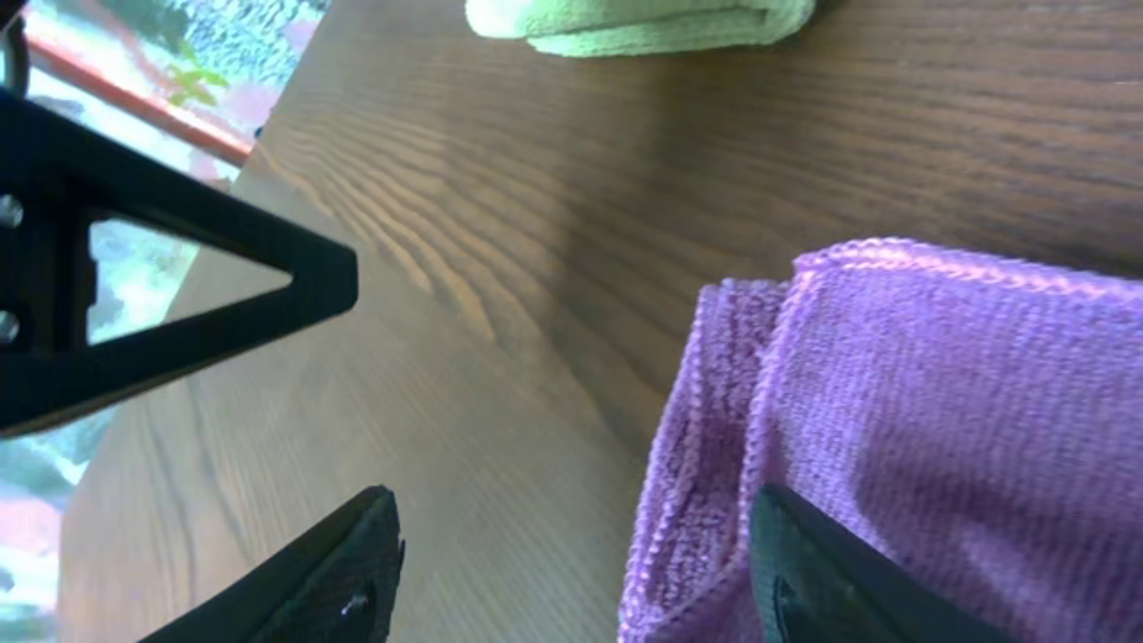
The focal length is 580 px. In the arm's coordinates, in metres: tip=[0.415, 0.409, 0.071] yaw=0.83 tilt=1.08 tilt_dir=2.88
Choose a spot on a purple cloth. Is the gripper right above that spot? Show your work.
Purple cloth: pixel (961, 481)
Spot straight below the gripper: (662, 546)
Offset right in the image: about 0.052 m
Offset up in the image: about 0.007 m
Image right, in the arm's axes = (cos(yaw), sin(yaw)) = (cos(0.83), sin(0.83)) = (0.675, 0.738)
Image up, in the arm's axes = (-sin(yaw), cos(yaw)) = (-0.738, 0.675)
Move = offset right * image right + offset up * image up = 0.052 * (0.675, 0.738) + 0.007 * (-0.738, 0.675) = (0.030, 0.043) m
Goal = tip + move = (0.415, 0.409) + (0.030, 0.043) = (0.445, 0.452) m
Distance to move = sqrt(0.030^2 + 0.043^2) = 0.052 m
Lined up (within 0.02 m)? 0.052 >= 0.02, so no
